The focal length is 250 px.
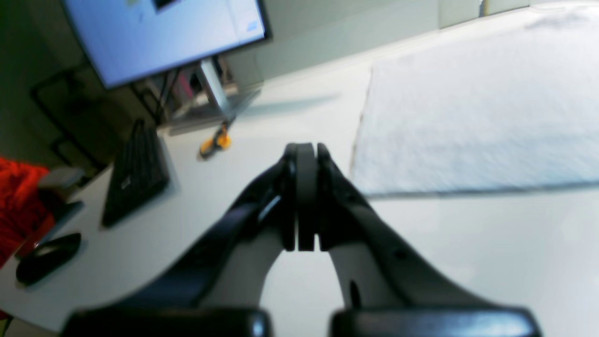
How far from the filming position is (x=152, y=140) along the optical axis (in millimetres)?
687

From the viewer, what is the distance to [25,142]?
245.9 cm

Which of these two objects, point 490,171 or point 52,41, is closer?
point 490,171

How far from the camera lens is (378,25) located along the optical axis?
0.75 m

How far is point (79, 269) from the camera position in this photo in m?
0.39

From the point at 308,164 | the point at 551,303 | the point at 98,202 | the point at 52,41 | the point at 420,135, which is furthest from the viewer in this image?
the point at 52,41

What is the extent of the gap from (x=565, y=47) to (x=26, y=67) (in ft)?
12.68

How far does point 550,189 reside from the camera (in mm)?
227

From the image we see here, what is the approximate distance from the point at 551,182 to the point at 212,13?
721mm

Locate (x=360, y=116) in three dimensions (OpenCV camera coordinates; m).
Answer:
(0.107, -0.105, 0.485)

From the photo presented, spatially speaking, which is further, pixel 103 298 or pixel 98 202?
pixel 98 202

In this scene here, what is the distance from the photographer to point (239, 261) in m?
0.07

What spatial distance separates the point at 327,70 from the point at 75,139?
3.23 m

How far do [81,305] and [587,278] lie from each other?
52.2 cm

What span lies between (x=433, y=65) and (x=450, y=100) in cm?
18.0

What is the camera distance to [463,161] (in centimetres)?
29.4

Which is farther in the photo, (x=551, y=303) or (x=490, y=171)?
(x=490, y=171)

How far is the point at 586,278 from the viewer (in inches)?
6.61

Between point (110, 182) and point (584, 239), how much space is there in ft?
2.59

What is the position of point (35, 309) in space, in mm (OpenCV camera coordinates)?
(-384, 197, 353)

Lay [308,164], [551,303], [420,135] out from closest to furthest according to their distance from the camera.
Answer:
1. [308,164]
2. [551,303]
3. [420,135]

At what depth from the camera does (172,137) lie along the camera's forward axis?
82.6cm

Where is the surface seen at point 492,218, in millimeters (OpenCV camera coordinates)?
(170, 43, 229)
